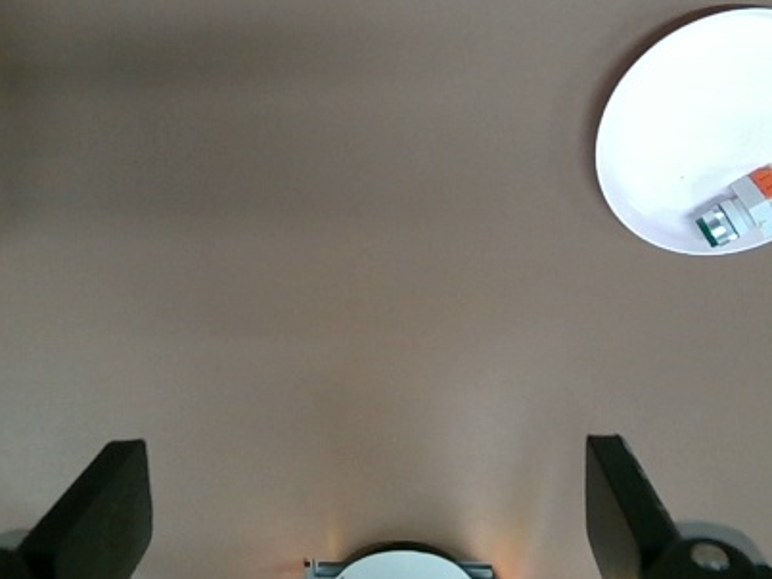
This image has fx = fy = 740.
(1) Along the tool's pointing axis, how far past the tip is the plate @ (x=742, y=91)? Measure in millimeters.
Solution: 353 millimeters.
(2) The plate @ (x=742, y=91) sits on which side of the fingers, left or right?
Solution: Right.
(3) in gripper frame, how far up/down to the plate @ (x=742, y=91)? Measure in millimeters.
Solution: Up: 81 millimeters.
